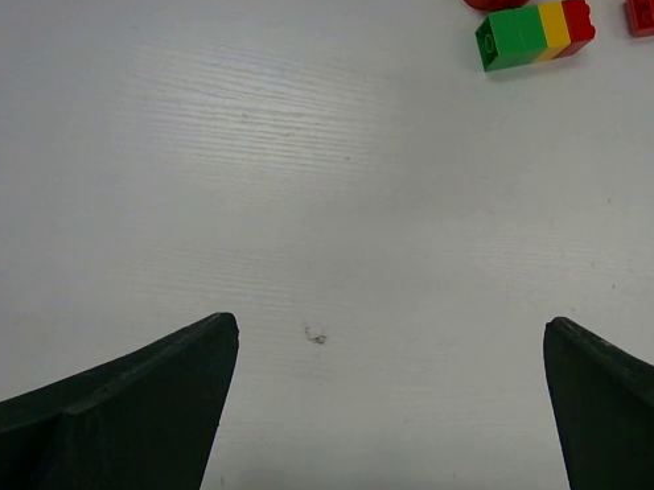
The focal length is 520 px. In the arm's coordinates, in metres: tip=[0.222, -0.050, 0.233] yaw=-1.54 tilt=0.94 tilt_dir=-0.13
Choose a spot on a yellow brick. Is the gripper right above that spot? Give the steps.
Yellow brick: at (552, 17)
Spot straight below the gripper: (331, 304)
Error right in the image ≈ 0.151 m
Error up in the image ≈ 0.205 m
Image right, in the arm's axes = (cos(yaw), sin(yaw)) = (cos(-1.54), sin(-1.54)) = (0.031, -1.000)
Image up, in the arm's axes = (-sin(yaw), cos(yaw)) = (1.000, 0.031)
Move = error right × image right + error up × image up = 0.151 × (0.031, -1.000) + 0.205 × (1.000, 0.031) = (0.210, -0.145) m
Goal = tip + move = (0.222, -0.050) + (0.210, -0.145) = (0.432, -0.195) m
Length of the move = √(0.210² + (-0.145)²) = 0.255 m
Lined up (within 0.02 m)? 0.255 ≥ 0.02, so no
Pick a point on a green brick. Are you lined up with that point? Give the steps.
Green brick: at (509, 37)
Spot straight below the gripper: (331, 304)
Error right in the image ≈ 0.119 m
Error up in the image ≈ 0.187 m
Image right, in the arm's axes = (cos(yaw), sin(yaw)) = (cos(-1.54), sin(-1.54)) = (0.031, -1.000)
Image up, in the arm's axes = (-sin(yaw), cos(yaw)) = (1.000, 0.031)
Move = error right × image right + error up × image up = 0.119 × (0.031, -1.000) + 0.187 × (1.000, 0.031) = (0.191, -0.113) m
Goal = tip + move = (0.222, -0.050) + (0.191, -0.113) = (0.413, -0.163) m
Length of the move = √(0.191² + (-0.113)²) = 0.222 m
Lined up (within 0.02 m)? 0.222 ≥ 0.02, so no
